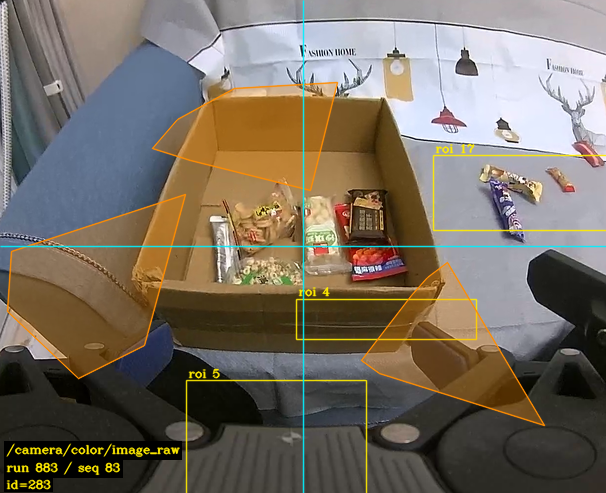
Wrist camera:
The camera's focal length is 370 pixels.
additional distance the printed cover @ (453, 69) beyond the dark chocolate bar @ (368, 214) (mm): 238
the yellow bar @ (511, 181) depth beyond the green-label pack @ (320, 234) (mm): 113
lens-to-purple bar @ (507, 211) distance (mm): 490
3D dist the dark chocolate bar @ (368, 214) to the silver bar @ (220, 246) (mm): 181
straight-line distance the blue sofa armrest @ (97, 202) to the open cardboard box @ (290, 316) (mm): 234
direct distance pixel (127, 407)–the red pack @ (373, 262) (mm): 369
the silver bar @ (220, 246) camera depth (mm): 426
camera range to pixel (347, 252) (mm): 432
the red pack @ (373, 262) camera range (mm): 414
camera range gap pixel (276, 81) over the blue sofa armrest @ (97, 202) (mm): 371
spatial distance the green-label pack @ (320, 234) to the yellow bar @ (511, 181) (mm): 361
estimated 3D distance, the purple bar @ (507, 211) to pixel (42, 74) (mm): 1015
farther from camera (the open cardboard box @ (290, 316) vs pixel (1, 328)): pixel (1, 328)
